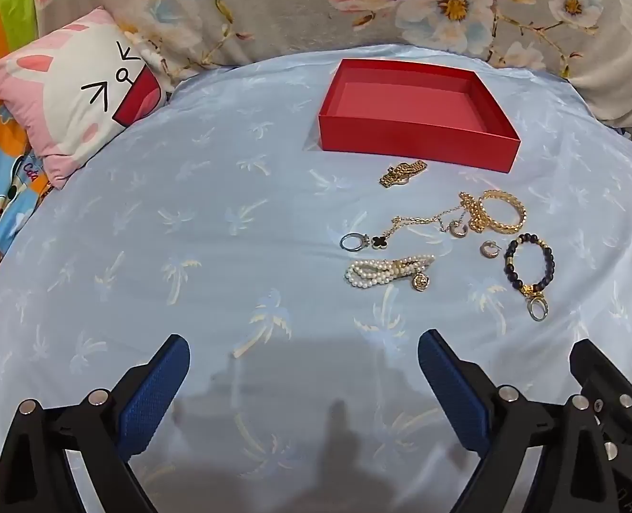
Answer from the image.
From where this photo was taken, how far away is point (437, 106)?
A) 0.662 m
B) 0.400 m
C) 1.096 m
B
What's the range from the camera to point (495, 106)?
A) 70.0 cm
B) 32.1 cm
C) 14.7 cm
B
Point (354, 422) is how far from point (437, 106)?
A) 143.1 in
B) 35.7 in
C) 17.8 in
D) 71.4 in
C
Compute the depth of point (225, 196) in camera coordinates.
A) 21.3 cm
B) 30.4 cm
B
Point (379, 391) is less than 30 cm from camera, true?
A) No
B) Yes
B
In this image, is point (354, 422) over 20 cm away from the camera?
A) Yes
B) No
B
